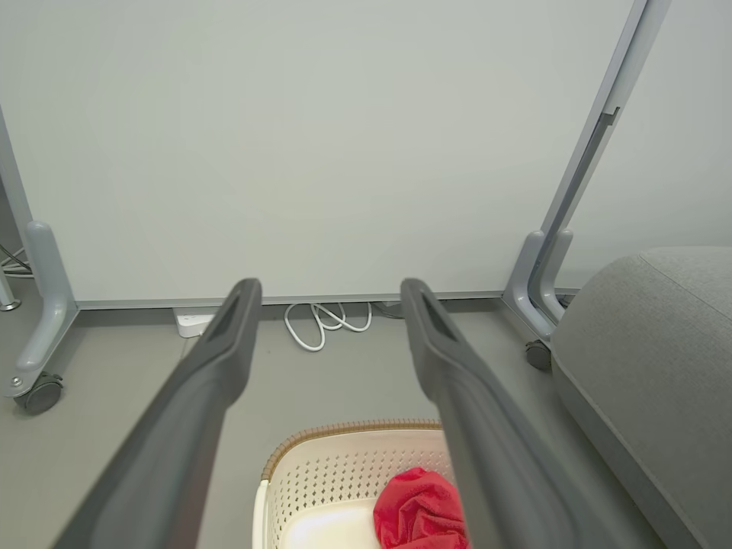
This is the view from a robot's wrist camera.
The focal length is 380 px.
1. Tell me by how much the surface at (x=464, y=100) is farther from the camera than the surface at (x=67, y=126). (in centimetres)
about 12.0 centimeters
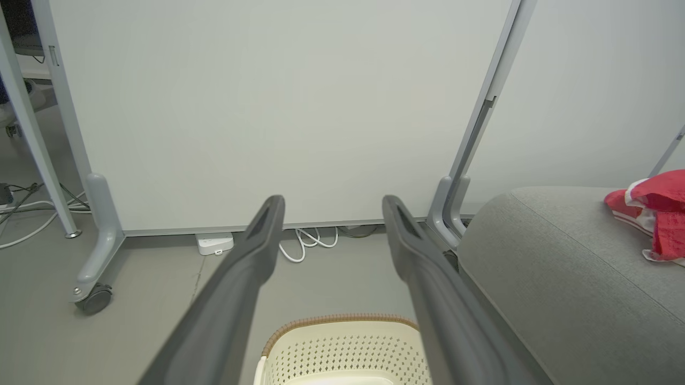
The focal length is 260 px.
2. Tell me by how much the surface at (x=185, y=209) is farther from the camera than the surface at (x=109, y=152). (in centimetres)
about 11.6 centimeters
